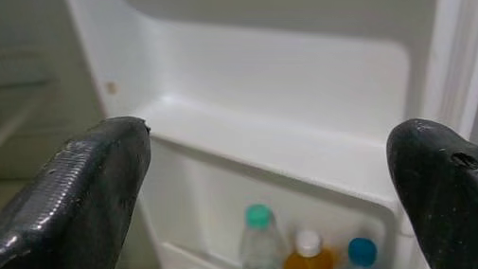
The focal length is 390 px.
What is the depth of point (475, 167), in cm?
7.1
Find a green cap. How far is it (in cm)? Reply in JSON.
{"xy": [257, 215], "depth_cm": 53.7}
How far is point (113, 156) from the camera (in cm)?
7.6
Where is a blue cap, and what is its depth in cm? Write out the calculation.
Position in the image: (361, 249)
Edges: (348, 252), (376, 252)
Span in the image = 376 - 348 = 28 px
Actual span ≈ 2.9 cm
Distance = focal length × actual span / span in the image = 390 × 2.9 / 28 = 40.4 cm
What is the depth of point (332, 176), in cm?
38.1
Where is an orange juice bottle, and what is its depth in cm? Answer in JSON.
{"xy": [309, 267], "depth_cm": 48.1}
